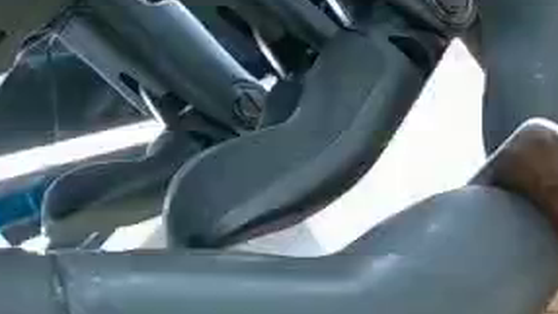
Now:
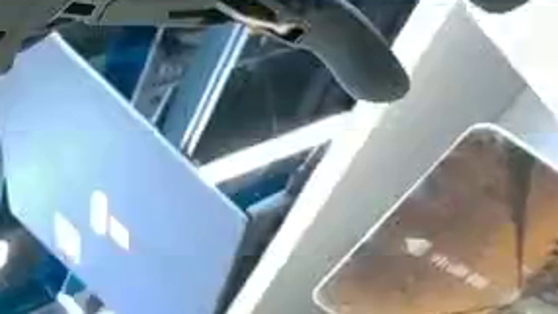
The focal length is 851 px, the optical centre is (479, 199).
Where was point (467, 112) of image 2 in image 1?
hidden
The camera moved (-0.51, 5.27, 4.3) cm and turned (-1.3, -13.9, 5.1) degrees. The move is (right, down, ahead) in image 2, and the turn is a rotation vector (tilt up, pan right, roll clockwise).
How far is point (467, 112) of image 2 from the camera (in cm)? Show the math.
In image 1: hidden, so can't triangulate
Depth by eye ≈ 49.5 cm
